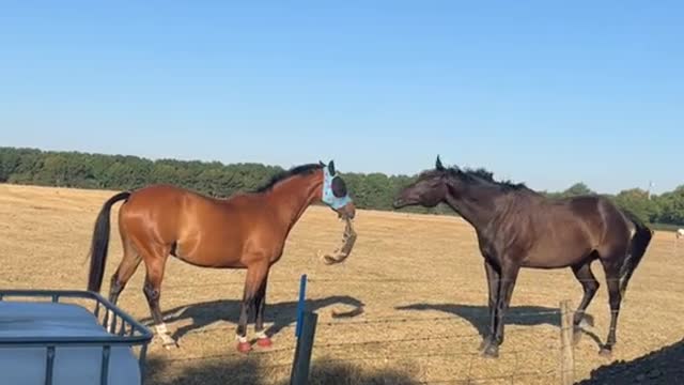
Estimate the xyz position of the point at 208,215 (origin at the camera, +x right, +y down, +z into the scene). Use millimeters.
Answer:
(-1549, 267, 8602)

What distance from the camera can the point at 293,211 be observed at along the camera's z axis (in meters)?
9.12

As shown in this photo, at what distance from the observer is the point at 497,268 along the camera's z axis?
31.2 feet

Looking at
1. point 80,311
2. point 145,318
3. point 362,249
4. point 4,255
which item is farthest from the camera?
point 362,249

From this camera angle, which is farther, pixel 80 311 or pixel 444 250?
pixel 444 250

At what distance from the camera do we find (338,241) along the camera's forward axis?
91.7 feet

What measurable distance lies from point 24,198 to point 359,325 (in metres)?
35.8

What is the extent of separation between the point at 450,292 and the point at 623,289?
5352 millimetres

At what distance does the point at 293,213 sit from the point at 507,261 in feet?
9.09

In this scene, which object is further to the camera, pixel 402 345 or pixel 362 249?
pixel 362 249

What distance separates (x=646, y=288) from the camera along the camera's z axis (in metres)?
18.5

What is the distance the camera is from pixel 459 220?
56438 mm

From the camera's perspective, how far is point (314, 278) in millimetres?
16000

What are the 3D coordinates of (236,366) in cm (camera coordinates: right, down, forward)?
(-109, 180, 765)

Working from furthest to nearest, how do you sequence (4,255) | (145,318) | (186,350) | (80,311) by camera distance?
(4,255)
(145,318)
(186,350)
(80,311)

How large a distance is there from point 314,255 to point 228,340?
1281cm

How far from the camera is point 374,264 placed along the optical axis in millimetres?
20312

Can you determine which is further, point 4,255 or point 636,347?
point 4,255

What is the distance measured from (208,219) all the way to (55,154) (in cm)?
6123

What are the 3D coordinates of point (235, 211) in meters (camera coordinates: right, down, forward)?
(-1.27, 0.22, 8.81)

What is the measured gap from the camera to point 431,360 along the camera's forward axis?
8383 millimetres

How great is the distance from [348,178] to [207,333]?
193 feet

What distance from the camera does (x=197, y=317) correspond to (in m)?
10.3
